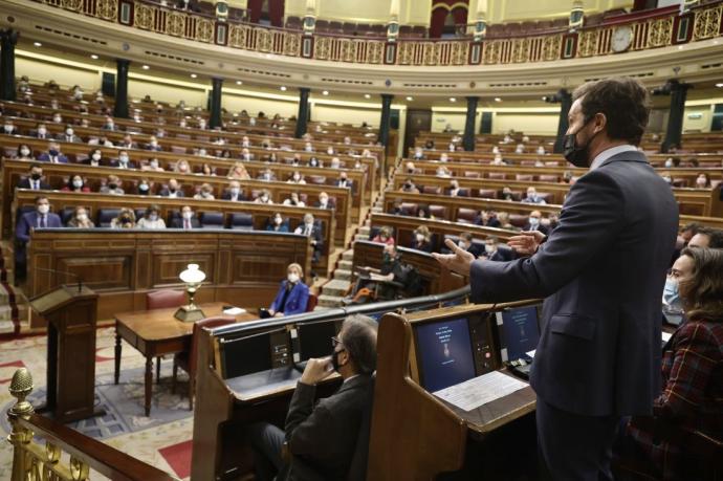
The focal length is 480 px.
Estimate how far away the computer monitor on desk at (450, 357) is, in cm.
169.0
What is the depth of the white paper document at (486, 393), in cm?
159.4
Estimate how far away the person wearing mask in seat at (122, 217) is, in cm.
591.0
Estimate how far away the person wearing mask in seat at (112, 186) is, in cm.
684.2
